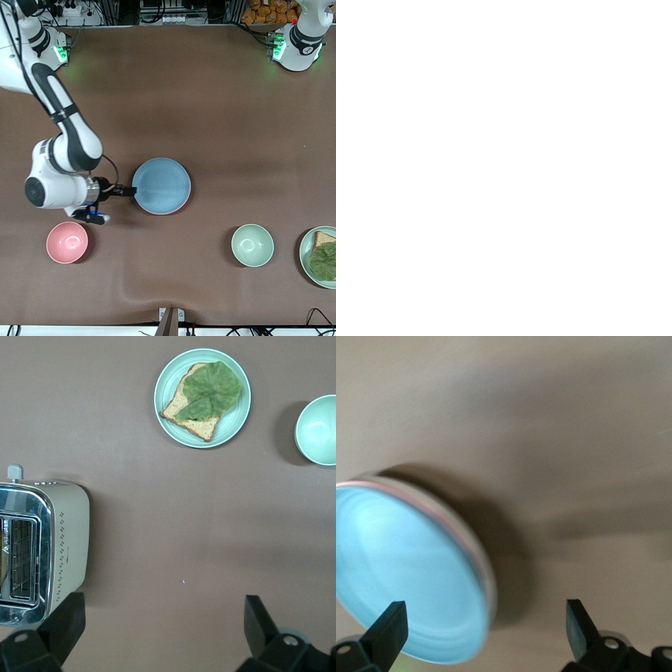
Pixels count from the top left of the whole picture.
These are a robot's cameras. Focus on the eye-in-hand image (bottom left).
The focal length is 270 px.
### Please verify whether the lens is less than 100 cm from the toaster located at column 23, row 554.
Yes.

